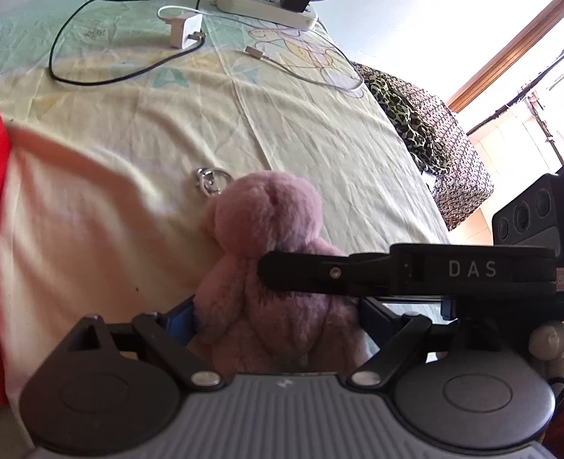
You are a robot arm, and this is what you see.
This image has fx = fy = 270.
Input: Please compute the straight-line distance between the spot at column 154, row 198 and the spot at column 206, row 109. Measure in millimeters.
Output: That's roughly 99 millimeters.
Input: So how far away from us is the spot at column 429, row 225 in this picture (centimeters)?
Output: 27.1 centimeters or so.
